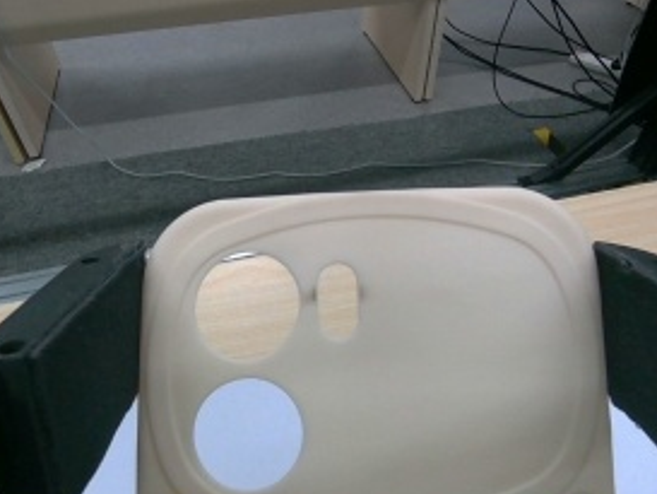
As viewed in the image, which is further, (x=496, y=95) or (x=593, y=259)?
(x=496, y=95)

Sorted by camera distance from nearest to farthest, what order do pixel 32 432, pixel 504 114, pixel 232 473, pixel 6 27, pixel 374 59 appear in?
pixel 32 432, pixel 232 473, pixel 6 27, pixel 504 114, pixel 374 59

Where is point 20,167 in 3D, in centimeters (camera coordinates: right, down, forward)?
(-85.6, -22.1, 141.6)

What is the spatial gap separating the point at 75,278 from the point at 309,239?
39 mm

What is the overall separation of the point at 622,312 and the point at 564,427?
23 mm

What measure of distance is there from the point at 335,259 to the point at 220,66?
1.881 m

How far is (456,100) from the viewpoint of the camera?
1664mm

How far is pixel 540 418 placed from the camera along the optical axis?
93mm

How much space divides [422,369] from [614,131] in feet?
4.645

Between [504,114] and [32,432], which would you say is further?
[504,114]

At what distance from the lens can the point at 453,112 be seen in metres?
1.614

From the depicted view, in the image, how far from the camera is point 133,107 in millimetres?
1635

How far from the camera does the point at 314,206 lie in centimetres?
9.2

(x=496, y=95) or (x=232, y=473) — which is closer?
(x=232, y=473)

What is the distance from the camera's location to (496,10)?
210.9cm

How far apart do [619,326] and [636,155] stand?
1.535m

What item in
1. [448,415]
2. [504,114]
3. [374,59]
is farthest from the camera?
[374,59]

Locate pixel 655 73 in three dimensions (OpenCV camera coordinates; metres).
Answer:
(0.772, -0.409, 1.219)

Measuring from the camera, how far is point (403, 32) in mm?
1641

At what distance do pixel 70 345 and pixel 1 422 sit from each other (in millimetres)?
12

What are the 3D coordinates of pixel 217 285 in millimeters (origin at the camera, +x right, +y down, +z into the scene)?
(-74, 25, 347)

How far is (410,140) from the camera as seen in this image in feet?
4.956

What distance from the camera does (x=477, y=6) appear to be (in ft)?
6.987
